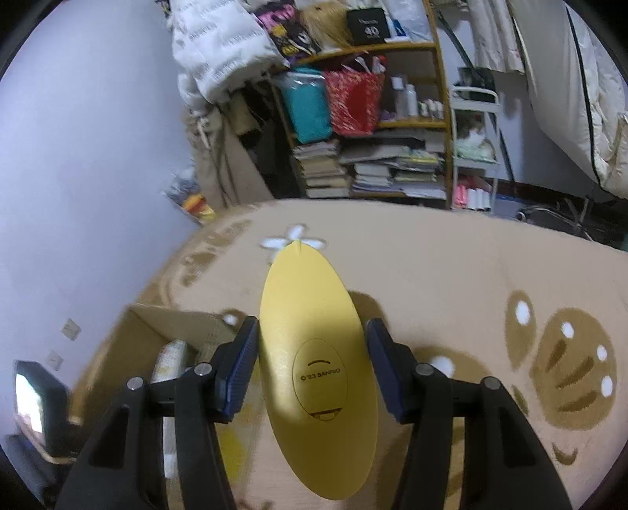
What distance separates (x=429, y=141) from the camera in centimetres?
81.9

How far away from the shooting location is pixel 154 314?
20.3cm

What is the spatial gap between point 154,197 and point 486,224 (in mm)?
1293

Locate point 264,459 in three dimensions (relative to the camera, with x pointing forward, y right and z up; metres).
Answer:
(0.170, -0.045, -0.190)

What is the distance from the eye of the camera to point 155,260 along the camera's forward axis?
41.79 inches

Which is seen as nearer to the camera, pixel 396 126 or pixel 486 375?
pixel 486 375

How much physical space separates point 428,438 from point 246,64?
0.826 meters

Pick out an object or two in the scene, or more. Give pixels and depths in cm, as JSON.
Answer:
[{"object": "patterned blanket", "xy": [451, 275], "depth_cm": 26.2}, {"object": "yellow oval gadget", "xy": [314, 373], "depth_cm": 10.0}]

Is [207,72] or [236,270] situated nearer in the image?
[236,270]

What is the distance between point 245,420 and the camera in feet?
0.583

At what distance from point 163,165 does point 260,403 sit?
4.020ft

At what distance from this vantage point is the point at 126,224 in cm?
89.4

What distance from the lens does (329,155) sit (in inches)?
37.65

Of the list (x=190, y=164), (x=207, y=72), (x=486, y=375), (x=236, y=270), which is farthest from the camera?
(x=190, y=164)

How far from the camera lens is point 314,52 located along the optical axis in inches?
27.89

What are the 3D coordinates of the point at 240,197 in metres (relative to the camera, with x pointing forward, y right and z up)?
(1.118, -0.352, 0.306)

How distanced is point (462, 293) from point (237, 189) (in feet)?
3.528

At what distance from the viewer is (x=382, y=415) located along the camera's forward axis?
0.179m
